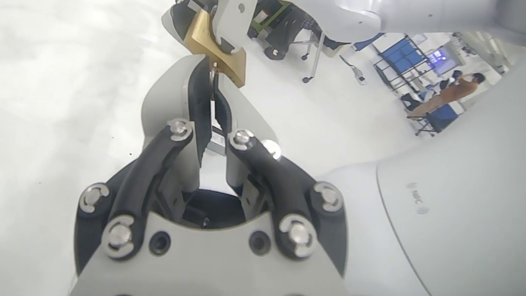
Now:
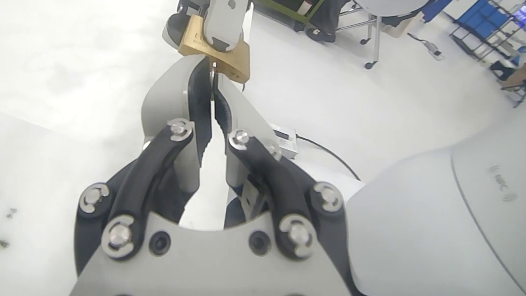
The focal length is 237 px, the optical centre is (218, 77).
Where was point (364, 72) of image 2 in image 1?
[301, 85]
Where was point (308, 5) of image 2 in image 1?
[265, 15]
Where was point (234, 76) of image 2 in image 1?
[231, 79]
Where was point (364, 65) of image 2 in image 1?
[302, 79]
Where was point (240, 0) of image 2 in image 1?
[248, 5]
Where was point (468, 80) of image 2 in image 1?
[382, 105]
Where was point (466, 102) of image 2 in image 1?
[377, 123]
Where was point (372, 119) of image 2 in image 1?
[302, 128]
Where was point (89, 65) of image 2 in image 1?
[44, 35]
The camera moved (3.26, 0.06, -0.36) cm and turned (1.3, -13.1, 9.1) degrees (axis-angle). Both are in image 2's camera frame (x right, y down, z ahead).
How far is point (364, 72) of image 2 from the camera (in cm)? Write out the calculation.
Match in image 1: (301, 85)
Lens distortion: small
Corrected for the turn = (301, 85) rotated by (-1.3, 13.1, -9.1) degrees = (369, 72)
Shift in x = 369 - 364 = 5 px, too small to triangulate
Estimated depth: about 217.2 cm
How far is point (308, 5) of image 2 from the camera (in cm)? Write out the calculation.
Match in image 1: (265, 15)
Lens distortion: small
Corrected for the turn = (265, 15) rotated by (-1.3, 13.1, -9.1) degrees = (313, 5)
Shift in x = 313 - 308 = 5 px, too small to triangulate
Estimated depth: about 224.9 cm
